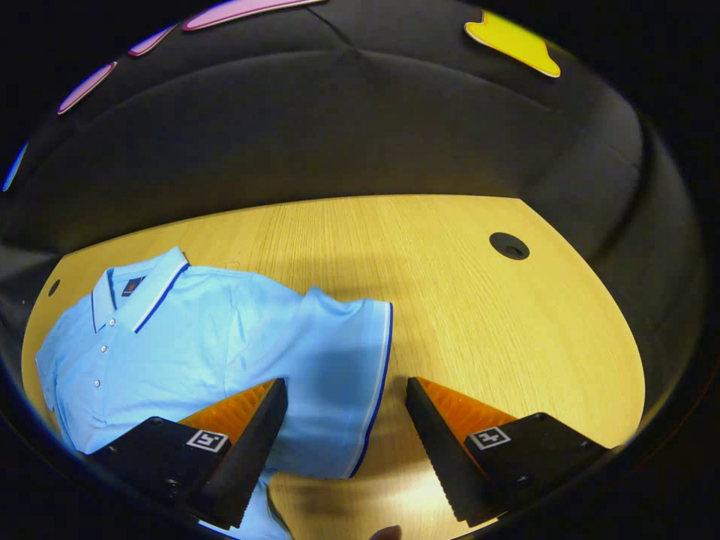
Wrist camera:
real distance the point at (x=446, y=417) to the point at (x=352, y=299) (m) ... 0.132
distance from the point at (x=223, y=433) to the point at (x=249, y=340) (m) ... 0.104
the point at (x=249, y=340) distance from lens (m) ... 0.166
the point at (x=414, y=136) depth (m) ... 0.250
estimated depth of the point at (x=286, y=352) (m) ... 0.159
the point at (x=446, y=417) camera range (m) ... 0.089
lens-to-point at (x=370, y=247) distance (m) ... 0.251
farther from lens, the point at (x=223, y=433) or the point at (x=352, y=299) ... point at (x=352, y=299)
